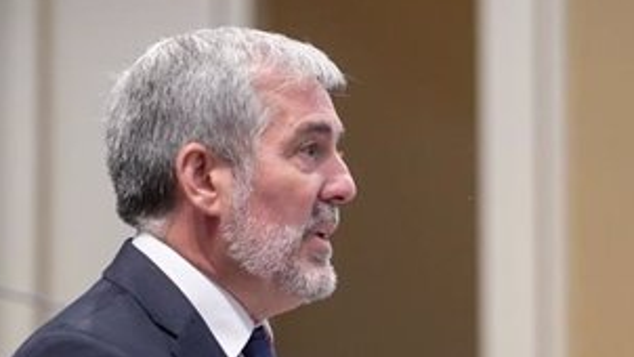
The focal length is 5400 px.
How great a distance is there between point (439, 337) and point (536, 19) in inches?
214

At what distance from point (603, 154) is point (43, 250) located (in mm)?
2390

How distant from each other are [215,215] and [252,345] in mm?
169

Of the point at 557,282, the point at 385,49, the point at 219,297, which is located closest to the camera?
the point at 219,297

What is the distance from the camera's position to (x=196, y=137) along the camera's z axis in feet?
22.2

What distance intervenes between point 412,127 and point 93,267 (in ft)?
13.4

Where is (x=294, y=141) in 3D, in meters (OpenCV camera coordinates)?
(-0.03, -0.05, 6.83)

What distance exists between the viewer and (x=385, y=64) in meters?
20.0

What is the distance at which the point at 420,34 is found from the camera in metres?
20.0

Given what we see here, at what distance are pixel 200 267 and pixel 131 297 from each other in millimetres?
251

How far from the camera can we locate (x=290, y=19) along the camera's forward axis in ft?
62.1

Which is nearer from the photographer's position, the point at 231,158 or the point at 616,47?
the point at 231,158

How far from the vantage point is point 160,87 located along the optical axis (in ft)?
22.4

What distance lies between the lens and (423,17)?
19961 millimetres

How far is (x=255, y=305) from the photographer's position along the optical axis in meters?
6.69

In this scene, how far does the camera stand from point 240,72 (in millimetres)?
6797

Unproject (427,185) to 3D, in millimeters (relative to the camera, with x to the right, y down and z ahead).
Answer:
(411, 27, 20123)

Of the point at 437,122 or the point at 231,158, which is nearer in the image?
the point at 231,158

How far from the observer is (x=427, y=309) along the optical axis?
65.7ft

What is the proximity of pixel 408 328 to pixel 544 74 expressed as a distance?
5.41 metres

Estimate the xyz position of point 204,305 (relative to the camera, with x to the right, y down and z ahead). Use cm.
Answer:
(-14, 15, 659)

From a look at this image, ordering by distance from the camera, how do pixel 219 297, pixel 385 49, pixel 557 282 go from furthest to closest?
pixel 385 49
pixel 557 282
pixel 219 297
